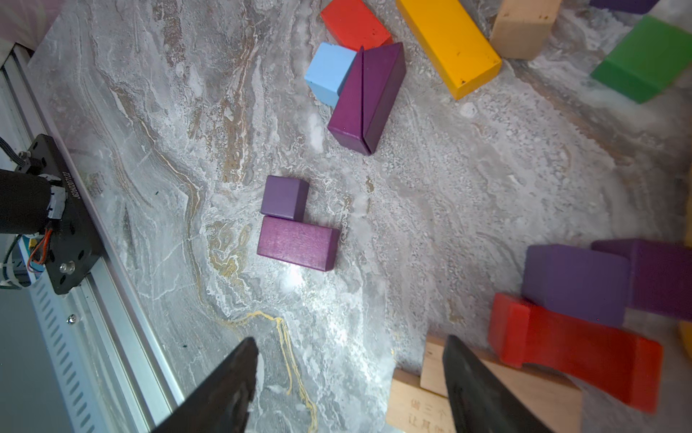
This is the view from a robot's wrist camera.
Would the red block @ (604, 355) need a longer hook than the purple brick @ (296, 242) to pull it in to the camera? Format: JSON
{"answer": "no"}
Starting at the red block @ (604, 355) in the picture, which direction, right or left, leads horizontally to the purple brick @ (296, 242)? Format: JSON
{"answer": "left"}
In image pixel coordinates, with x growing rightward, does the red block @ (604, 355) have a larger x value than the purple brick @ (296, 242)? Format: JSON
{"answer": "yes"}
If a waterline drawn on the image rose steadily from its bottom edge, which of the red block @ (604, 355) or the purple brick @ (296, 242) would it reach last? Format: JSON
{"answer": "the purple brick"}
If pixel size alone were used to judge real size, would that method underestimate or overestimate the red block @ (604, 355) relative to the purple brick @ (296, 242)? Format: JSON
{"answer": "overestimate"}
